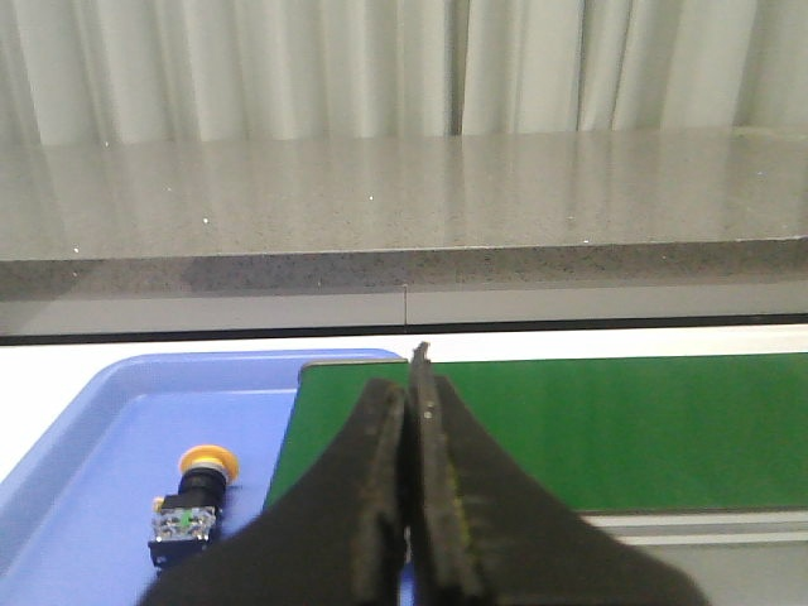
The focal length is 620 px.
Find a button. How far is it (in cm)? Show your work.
Location: (193, 506)
Edges: (163, 497), (220, 519)
Size in the image = √((220 - 163)² + (519 - 497)²) = 61 px
True size ≈ 3.8 cm
Distance = focal length · true size / size in the image = 620 · 3.8 / 61 = 38.6 cm
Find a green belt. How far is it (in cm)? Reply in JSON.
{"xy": [581, 423], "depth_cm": 38.1}
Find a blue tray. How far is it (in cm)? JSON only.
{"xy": [89, 442], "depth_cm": 47.1}
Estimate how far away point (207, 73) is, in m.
1.06
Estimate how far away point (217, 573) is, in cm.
6.1
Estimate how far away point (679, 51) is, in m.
1.06
